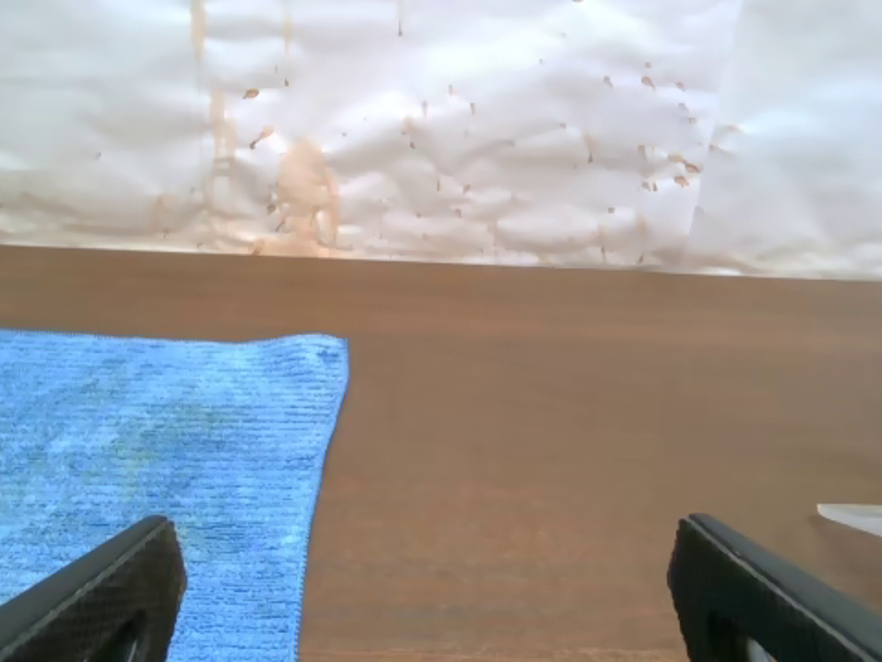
- How far must you still advance to be level with the blue cloth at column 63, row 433 (cm)?
- 21.7cm.
- So is the blue cloth left of the fingers, or right of them?
- Left.
